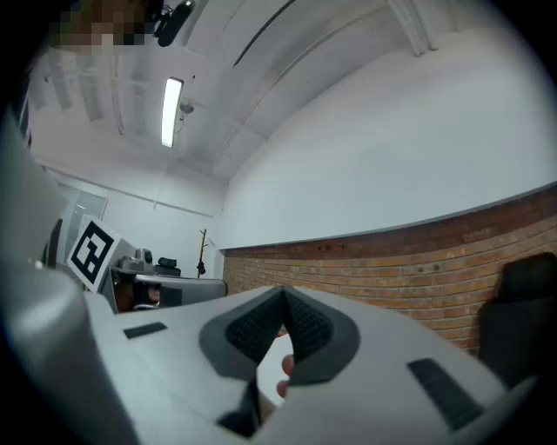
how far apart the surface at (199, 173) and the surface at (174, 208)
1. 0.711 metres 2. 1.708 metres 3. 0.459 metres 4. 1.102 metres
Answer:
4.
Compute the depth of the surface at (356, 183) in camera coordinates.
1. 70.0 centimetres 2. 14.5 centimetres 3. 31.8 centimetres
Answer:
1.
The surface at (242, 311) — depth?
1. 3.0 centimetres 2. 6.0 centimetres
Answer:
2.
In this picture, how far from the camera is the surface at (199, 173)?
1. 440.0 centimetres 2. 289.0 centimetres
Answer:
2.
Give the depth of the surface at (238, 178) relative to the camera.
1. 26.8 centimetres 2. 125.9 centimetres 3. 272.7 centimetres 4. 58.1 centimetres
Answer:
3.
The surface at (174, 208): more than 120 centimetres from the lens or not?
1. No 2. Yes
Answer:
2.
